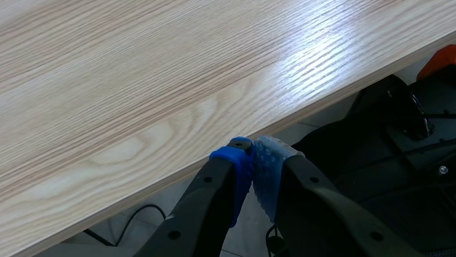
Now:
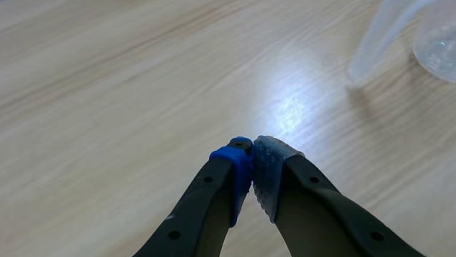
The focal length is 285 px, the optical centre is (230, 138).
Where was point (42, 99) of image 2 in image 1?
out of view
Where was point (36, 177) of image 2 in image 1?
out of view
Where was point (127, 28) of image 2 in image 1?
out of view
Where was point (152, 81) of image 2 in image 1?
out of view
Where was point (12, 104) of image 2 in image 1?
out of view
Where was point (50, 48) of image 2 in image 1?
out of view
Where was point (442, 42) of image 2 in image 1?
out of view
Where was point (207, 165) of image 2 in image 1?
on the gripper
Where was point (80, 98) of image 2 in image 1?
out of view
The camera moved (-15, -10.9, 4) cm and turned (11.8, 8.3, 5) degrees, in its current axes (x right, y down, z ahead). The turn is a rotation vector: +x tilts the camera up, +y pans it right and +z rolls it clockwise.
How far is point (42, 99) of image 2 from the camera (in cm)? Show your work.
In image 1: out of view, so can't triangulate
Depth ~ 27.0 cm
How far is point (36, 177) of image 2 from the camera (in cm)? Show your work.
In image 1: out of view, so can't triangulate
Depth ~ 22.4 cm
